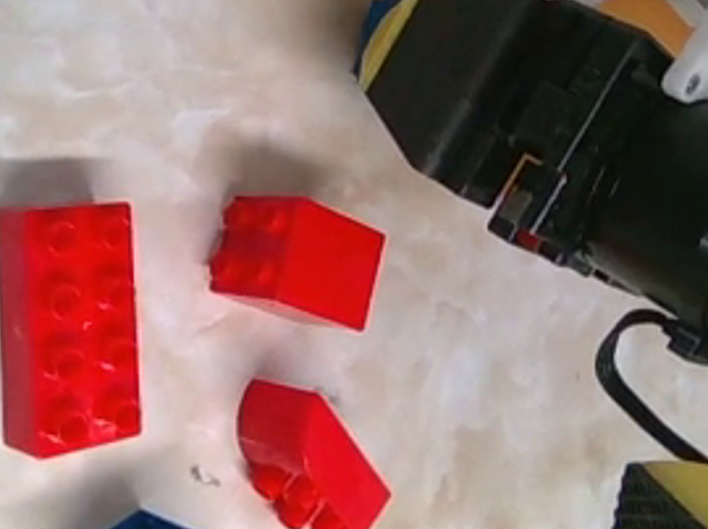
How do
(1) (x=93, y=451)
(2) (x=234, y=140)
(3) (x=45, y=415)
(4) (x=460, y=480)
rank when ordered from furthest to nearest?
(4) (x=460, y=480)
(2) (x=234, y=140)
(1) (x=93, y=451)
(3) (x=45, y=415)

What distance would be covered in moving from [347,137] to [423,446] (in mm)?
119

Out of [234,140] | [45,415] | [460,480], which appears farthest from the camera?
[460,480]

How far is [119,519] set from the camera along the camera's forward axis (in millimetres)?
302

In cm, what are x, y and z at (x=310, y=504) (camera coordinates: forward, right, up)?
(32.0, -1.4, -7.1)

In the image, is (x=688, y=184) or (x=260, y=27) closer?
(x=688, y=184)

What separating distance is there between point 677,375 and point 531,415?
4.69 inches

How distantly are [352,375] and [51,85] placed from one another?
150 mm

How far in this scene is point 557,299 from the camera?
17.72 inches

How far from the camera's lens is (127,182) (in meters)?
0.297

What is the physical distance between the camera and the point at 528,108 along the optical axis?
276 millimetres

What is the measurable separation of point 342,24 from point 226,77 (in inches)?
2.16

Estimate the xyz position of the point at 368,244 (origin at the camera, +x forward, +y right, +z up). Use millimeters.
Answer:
(323, 4, 7)

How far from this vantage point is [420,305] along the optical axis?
15.34 inches

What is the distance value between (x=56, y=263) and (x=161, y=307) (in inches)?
2.05

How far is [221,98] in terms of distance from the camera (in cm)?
31.8

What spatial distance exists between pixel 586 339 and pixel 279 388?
18.7cm

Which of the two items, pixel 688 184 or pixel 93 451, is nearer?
pixel 688 184

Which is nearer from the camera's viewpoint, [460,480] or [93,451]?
[93,451]

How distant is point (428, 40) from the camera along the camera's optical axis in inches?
11.79

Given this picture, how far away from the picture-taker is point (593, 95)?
267 millimetres

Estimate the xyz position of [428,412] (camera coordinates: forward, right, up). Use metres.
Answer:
(0.395, 0.027, -0.054)

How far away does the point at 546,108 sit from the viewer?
10.77 inches
